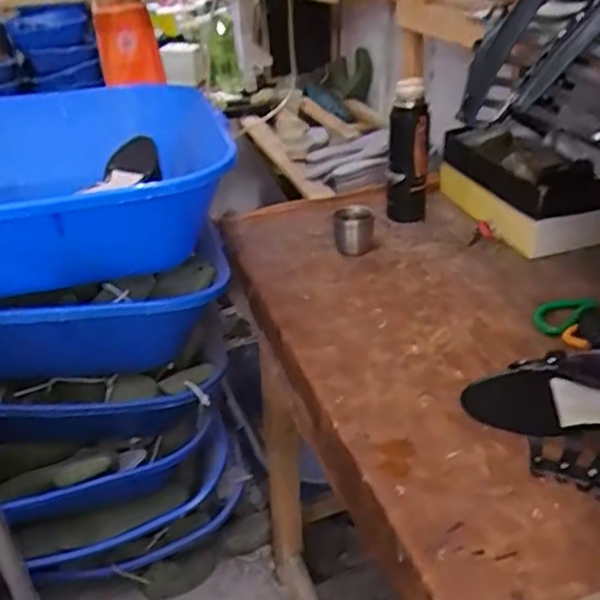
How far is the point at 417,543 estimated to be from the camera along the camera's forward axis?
53.5 cm

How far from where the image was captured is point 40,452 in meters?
1.074

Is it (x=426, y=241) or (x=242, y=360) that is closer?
(x=426, y=241)

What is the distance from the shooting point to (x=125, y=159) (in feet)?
3.178

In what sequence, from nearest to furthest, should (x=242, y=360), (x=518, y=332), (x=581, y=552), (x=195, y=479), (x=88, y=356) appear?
(x=581, y=552) → (x=518, y=332) → (x=88, y=356) → (x=195, y=479) → (x=242, y=360)

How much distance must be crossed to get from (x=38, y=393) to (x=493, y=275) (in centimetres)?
72.5

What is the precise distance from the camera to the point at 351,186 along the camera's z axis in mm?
1208

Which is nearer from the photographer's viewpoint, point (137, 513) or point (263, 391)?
point (263, 391)

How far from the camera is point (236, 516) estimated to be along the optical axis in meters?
1.379

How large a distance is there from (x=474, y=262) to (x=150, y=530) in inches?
28.57

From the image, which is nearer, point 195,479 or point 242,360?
point 195,479

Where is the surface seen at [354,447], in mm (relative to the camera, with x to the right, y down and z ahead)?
(54, 146, 632)

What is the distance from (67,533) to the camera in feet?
3.684

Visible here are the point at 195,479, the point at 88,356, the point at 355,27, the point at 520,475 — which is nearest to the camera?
the point at 520,475

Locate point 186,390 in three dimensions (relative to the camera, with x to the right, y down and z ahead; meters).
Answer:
(-0.183, 0.145, 1.024)

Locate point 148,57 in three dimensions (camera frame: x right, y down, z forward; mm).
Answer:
(-336, -537, 1415)

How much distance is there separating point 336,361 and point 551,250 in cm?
40.4

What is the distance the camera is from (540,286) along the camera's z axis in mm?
868

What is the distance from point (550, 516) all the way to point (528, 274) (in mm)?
419

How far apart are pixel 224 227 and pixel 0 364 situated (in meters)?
0.416

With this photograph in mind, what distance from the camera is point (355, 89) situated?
5.829 feet

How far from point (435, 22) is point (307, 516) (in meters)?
0.897

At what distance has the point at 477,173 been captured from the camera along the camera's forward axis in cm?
100.5
